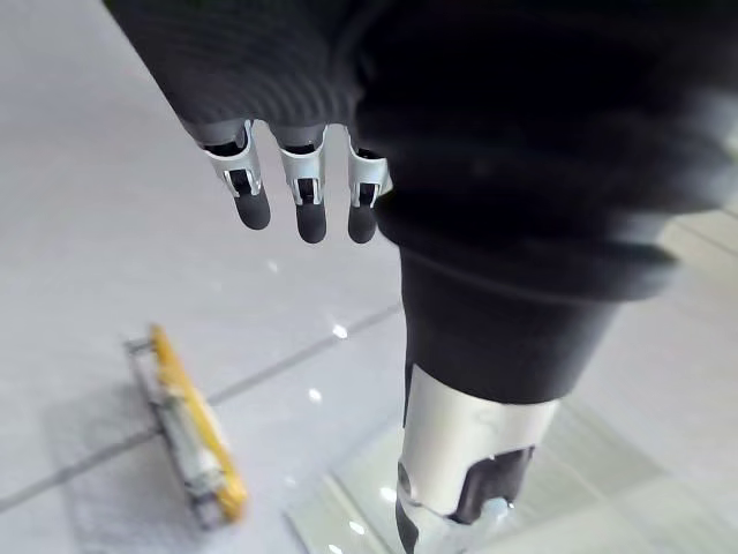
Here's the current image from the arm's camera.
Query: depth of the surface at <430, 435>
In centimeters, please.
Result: 9.1
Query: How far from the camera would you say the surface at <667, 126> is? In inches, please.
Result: 1.6
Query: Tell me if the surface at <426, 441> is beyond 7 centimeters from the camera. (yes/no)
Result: yes
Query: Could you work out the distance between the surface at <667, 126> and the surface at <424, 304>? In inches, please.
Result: 1.6
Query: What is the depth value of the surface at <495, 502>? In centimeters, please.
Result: 9.7
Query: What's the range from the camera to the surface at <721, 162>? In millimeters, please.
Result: 45
